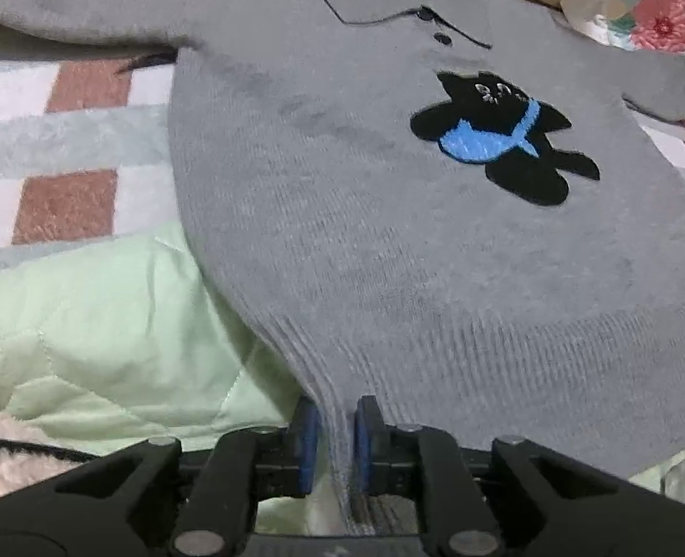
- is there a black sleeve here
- No
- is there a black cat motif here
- Yes
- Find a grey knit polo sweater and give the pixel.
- (391,212)
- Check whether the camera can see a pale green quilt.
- Yes
